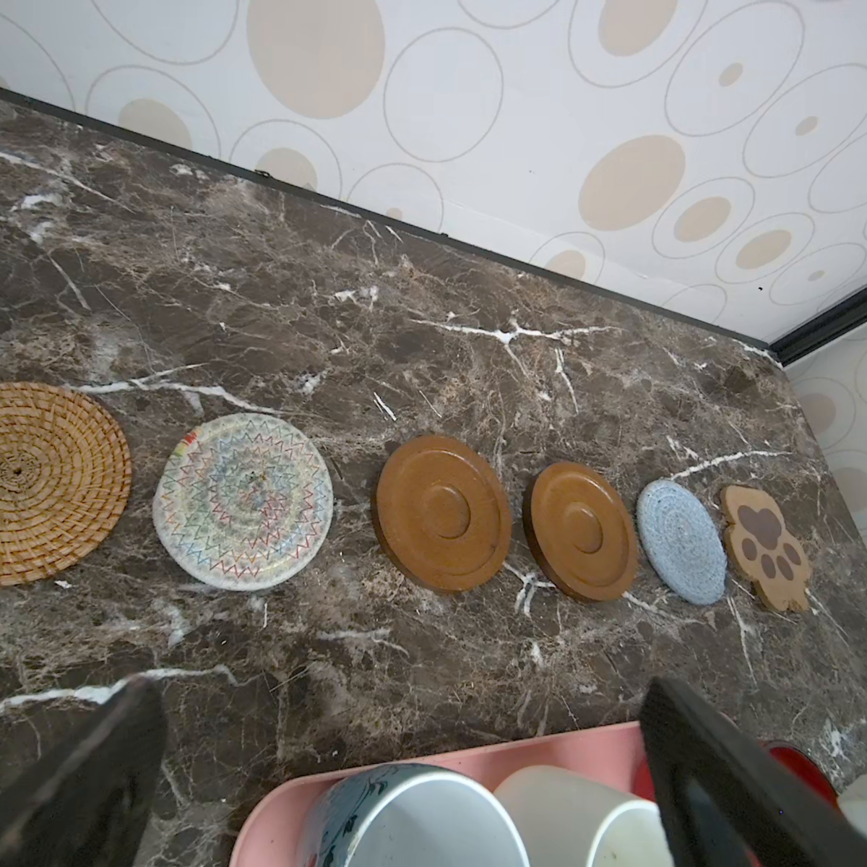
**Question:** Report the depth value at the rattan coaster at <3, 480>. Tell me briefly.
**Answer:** I'd say 25.3 cm.

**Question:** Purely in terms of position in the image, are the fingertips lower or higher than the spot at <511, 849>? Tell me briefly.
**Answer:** The fingertips are higher in the image.

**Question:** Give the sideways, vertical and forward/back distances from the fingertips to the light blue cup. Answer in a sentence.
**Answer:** Move the gripper 1.6 cm to the left, 10.0 cm down and 3.0 cm forward.

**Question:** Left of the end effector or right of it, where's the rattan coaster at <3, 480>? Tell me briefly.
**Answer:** Hmm, left.

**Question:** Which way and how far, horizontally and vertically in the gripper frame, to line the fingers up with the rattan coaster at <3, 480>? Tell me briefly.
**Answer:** Go 20.7 cm to the left and 4.6 cm down.

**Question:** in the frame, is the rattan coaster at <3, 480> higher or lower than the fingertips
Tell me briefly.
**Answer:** The rattan coaster at <3, 480> is higher in the frame.

